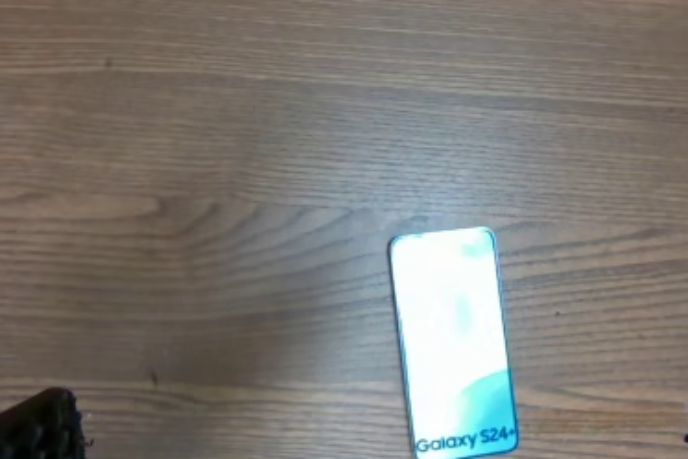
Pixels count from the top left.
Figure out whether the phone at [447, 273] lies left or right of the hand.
Right
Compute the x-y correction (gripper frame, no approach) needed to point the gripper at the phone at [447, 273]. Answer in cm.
5.2cm right, then 15.2cm down
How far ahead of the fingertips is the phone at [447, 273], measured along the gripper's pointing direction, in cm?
28.8cm
